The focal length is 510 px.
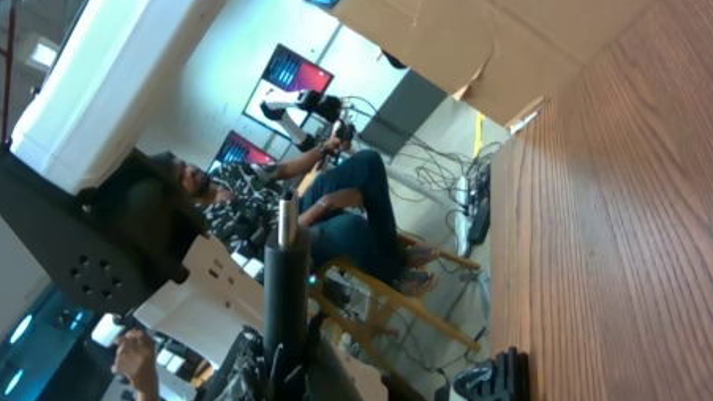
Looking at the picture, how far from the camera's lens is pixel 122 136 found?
282 mm

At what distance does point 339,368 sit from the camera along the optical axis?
7.7cm

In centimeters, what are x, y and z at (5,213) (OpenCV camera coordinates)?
(-21.2, 0.9, 28.8)

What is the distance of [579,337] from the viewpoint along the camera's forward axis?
0.503 meters

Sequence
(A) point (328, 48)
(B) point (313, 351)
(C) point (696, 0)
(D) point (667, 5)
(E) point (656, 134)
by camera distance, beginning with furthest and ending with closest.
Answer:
(A) point (328, 48) > (D) point (667, 5) > (C) point (696, 0) > (E) point (656, 134) > (B) point (313, 351)

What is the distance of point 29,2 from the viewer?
123.16 inches

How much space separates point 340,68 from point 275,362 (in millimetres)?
4129

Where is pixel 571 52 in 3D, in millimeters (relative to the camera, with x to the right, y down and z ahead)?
(306, -213, 761)

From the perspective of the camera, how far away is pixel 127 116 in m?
0.273

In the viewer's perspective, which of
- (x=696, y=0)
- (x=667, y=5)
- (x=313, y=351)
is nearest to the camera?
(x=313, y=351)

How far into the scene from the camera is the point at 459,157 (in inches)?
128.60

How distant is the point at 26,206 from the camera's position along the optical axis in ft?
0.933

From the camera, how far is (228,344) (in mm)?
356

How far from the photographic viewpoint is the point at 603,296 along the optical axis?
1.658 ft

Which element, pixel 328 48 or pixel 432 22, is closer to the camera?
pixel 432 22

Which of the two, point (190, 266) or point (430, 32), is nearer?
point (190, 266)

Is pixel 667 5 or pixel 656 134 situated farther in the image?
pixel 667 5

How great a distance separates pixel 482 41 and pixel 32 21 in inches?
143.93

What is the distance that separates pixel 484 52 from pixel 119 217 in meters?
0.628

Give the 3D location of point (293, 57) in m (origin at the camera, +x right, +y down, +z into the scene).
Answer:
(-0.515, -1.158, 4.064)

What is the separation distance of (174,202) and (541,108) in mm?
636

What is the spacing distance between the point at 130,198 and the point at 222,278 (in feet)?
0.280

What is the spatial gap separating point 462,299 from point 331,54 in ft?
7.707
